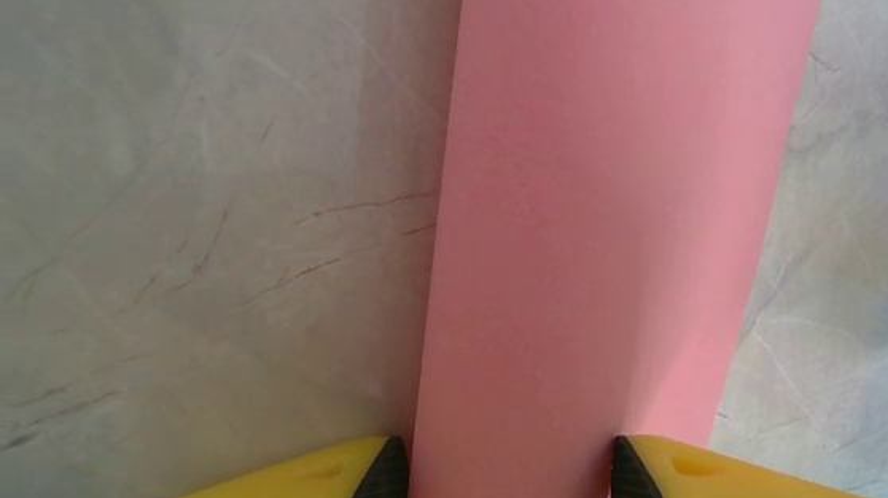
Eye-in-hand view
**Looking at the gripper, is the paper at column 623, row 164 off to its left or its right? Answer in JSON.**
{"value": "right"}

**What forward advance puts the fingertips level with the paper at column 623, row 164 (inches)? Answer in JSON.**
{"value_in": 0.5}

